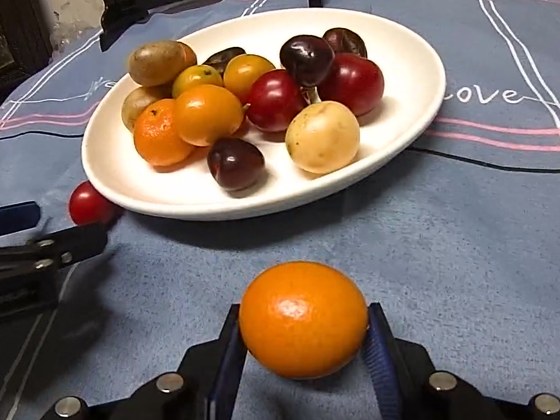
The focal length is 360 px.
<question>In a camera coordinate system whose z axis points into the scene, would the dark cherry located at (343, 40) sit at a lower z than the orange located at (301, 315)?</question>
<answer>no</answer>
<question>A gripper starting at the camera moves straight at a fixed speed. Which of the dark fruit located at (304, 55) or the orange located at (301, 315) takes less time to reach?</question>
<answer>the orange</answer>
